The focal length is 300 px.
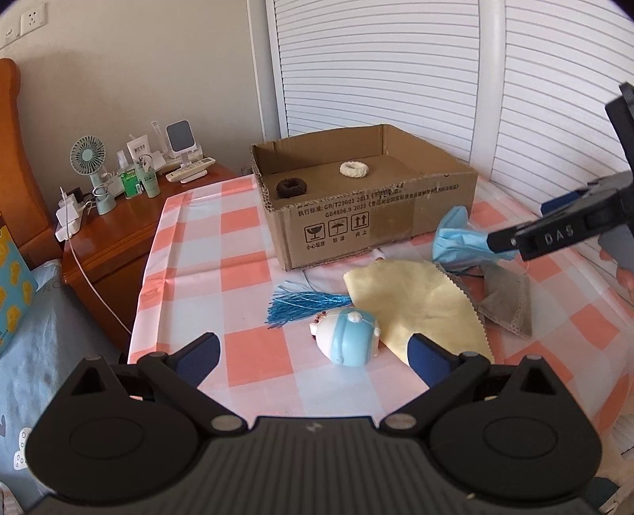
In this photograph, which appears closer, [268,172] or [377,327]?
[377,327]

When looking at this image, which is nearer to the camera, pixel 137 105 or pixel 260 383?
pixel 260 383

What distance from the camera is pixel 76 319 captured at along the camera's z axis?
452mm

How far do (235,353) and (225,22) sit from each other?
1008 mm

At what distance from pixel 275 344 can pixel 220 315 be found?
0.216 feet

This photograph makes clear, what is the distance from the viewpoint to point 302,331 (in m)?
0.254

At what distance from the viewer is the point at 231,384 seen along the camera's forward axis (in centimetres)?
21.8

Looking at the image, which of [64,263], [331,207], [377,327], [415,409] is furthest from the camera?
[64,263]

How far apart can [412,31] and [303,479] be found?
2.307 feet

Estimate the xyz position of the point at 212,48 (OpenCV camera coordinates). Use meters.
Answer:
(-0.331, -0.702, 0.727)

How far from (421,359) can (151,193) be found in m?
0.703

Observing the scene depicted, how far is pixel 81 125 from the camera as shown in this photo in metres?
0.591

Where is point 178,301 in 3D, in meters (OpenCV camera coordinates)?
(-0.142, 0.039, 0.287)

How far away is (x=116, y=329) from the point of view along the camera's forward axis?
0.559m

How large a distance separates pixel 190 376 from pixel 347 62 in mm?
796

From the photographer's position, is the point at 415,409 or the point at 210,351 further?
the point at 210,351

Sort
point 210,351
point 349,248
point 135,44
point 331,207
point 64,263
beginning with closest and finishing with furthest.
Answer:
point 210,351, point 331,207, point 349,248, point 64,263, point 135,44

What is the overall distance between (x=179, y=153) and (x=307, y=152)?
380mm

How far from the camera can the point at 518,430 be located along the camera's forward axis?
45 millimetres

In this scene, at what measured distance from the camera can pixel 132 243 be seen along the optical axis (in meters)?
0.513

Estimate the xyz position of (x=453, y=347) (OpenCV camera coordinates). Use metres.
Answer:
(0.104, 0.061, 0.198)

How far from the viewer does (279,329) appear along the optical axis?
0.257m

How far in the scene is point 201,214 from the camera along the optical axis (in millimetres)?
423
